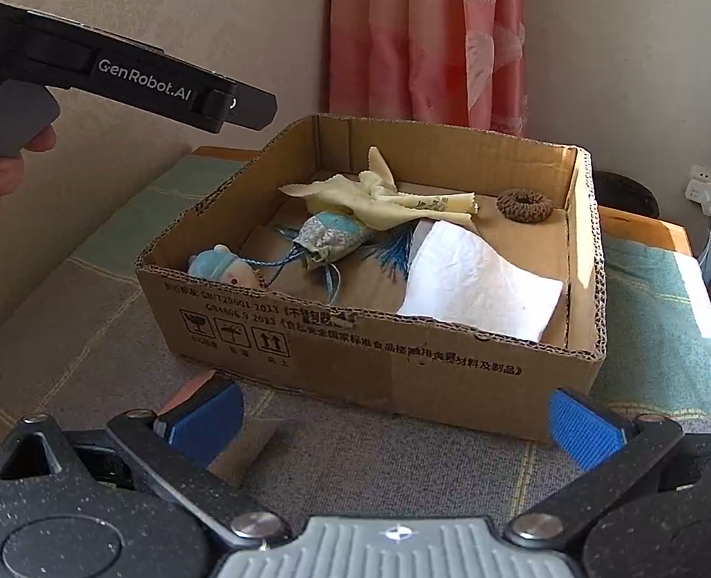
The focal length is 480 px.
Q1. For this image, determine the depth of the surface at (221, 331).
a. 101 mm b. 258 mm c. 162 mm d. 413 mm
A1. b

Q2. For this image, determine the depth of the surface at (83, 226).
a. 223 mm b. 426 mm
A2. b

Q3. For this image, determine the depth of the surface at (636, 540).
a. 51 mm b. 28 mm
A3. a

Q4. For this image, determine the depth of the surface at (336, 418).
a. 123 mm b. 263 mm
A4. b

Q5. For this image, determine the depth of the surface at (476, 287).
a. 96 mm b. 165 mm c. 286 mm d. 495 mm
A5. c

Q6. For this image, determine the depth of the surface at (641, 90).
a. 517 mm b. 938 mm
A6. b

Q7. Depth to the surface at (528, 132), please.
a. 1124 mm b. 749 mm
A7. a

